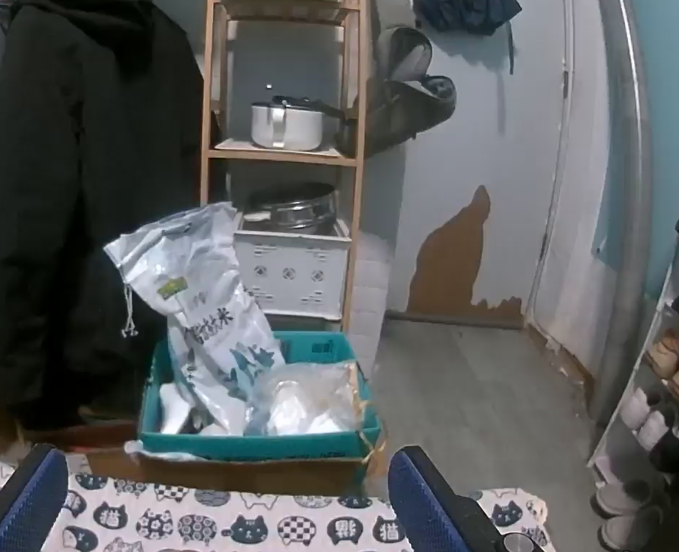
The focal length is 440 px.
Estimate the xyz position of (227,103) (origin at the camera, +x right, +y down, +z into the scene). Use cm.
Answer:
(-25.4, -43.0, 101.4)

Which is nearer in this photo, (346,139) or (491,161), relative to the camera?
(346,139)

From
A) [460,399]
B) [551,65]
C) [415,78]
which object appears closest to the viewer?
[415,78]

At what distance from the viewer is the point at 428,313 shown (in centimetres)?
185.3

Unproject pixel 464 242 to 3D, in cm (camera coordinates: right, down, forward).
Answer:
(51.3, -14.2, 175.8)

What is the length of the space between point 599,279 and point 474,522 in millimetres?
1778

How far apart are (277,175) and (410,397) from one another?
30.43 inches

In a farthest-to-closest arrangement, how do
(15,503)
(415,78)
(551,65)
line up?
(551,65) > (415,78) > (15,503)

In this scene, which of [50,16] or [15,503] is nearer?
[15,503]

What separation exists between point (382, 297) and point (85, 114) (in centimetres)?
90.8

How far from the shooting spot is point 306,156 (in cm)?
80.7

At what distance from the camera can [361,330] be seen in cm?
129.5

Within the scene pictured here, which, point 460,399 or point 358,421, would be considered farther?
point 460,399

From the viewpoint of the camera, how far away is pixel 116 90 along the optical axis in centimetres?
62.3

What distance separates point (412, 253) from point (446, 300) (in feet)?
0.877

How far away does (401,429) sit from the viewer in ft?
3.935

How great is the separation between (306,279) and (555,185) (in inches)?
54.07

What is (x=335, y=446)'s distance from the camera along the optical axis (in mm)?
607

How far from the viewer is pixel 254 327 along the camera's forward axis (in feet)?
2.454

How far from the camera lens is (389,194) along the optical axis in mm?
1166

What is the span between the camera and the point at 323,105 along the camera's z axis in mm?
871

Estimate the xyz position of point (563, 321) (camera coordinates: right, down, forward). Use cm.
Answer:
(96.3, 15.4, 171.1)

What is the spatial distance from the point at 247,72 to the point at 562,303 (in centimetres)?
148.6
